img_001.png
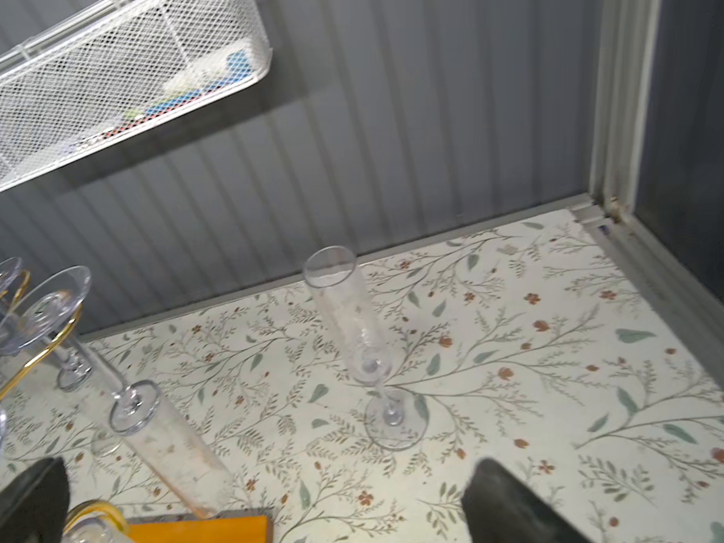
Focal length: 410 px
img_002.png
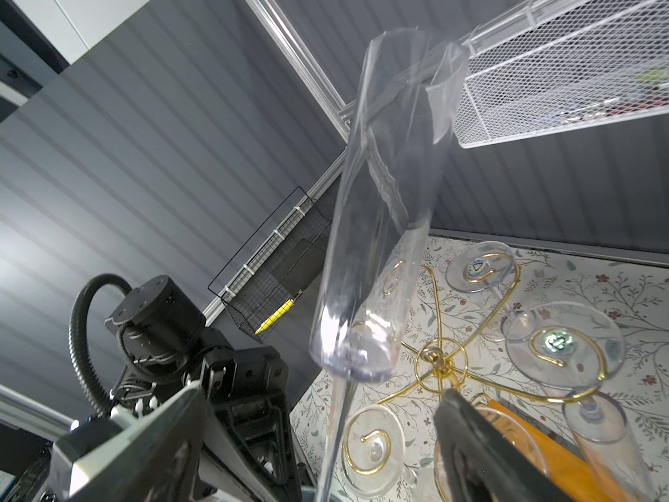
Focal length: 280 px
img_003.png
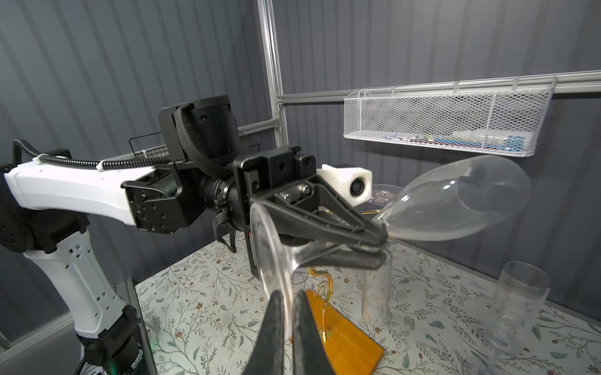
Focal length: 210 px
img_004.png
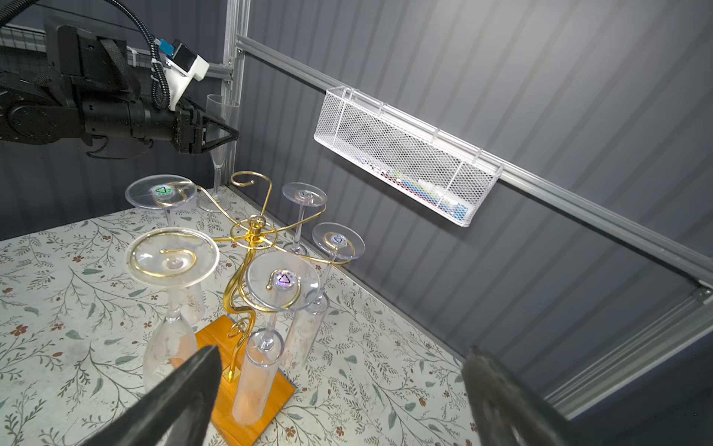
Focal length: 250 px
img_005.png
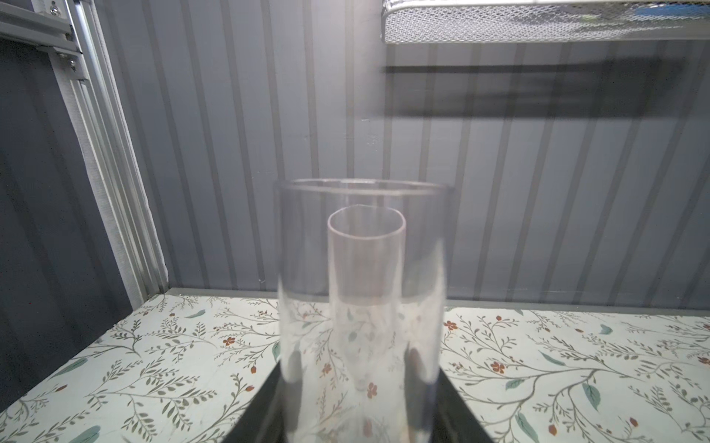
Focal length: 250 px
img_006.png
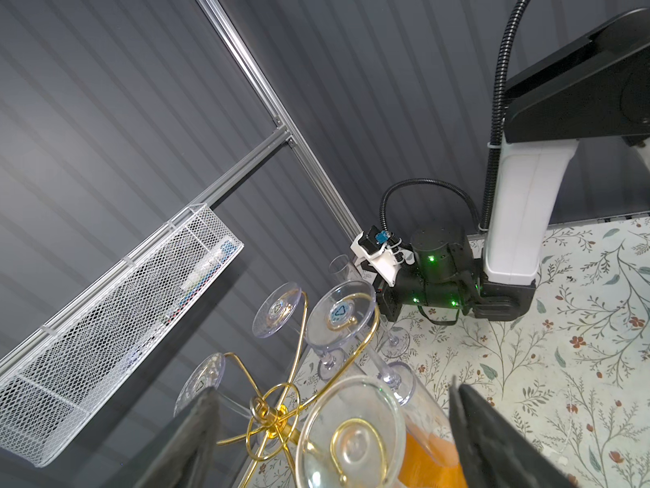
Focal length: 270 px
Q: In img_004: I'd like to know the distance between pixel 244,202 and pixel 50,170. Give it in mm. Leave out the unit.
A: 468
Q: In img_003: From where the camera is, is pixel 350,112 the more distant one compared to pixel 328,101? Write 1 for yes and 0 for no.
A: 0
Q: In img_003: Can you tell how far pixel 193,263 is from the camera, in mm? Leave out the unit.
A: 753
